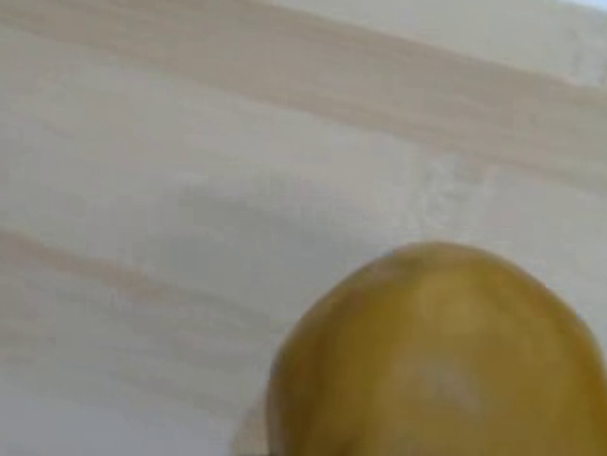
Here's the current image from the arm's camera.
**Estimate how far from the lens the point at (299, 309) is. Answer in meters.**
About 0.246 meters from the camera.

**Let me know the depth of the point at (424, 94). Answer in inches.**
10.5 inches.

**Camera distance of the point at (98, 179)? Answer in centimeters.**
25.8 centimeters from the camera.

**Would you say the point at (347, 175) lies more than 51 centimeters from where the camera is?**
no

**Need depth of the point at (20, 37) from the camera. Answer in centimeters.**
27.2 centimeters from the camera.

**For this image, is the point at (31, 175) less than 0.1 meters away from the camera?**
no

